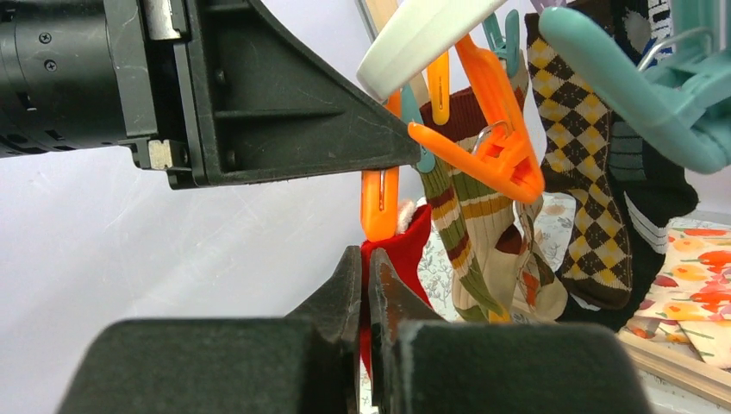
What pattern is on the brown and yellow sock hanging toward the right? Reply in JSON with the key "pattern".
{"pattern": "argyle diamonds"}
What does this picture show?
A black gripper reaches in close to a hanging rack where socks and other fabric items are held by orange and teal clothespins.
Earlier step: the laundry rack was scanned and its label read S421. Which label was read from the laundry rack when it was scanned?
S421
Measure the straight-line distance from the spot at pixel column 627, row 265 to the spot at pixel column 49, row 173. Report lengths in inches. Format: JSON
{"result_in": 26.4}
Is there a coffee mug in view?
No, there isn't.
